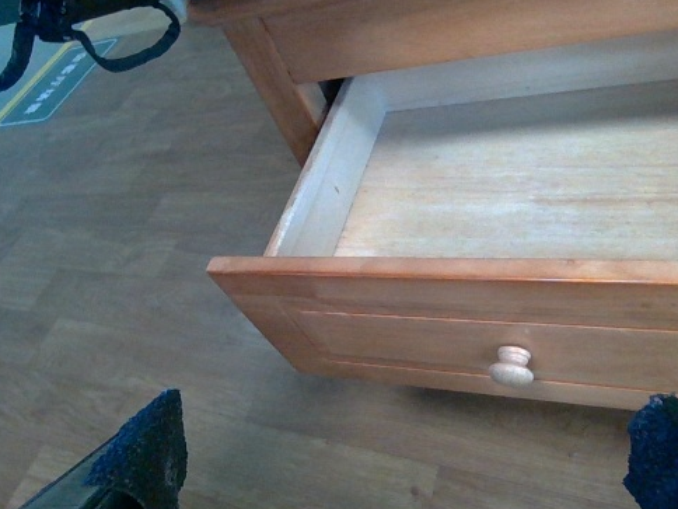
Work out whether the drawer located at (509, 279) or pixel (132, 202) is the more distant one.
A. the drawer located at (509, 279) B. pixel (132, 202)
B.
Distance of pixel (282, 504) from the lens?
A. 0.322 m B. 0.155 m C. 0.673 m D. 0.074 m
C.
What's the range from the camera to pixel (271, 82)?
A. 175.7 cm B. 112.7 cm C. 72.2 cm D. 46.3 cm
D.
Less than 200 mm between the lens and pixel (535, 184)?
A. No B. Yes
A.
